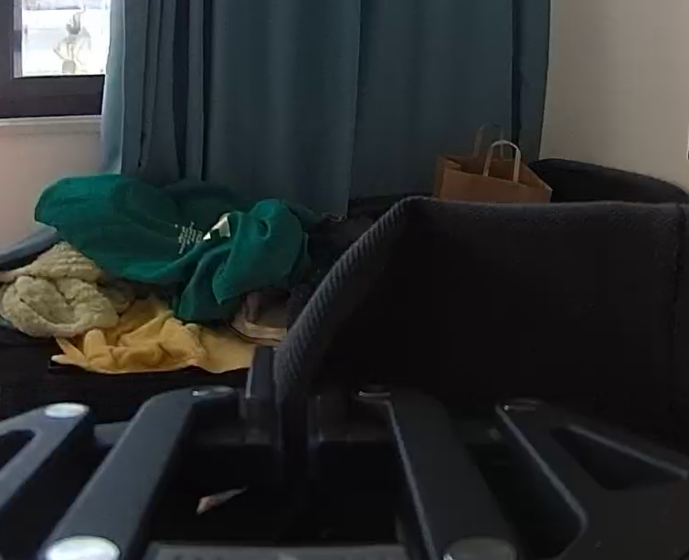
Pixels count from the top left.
**Question:** which one closer to camera, the spot at (x=12, y=105) or the spot at (x=430, y=115)?
**Answer:** The spot at (x=12, y=105).

**Question:** What is the true 3D distance from the spot at (x=233, y=8) to the spot at (x=324, y=15)? Give it in meters.
**Answer:** 0.24 meters.

**Question:** Please give distance of the spot at (x=138, y=285) from the spot at (x=165, y=11). Give it in meters.
**Answer:** 0.64 meters.

**Question:** the depth at the spot at (x=165, y=11)? Give it in meters.
**Answer:** 1.45 meters.

**Question:** Estimate depth: the spot at (x=138, y=285). Give it in meters.
**Answer:** 1.43 meters.

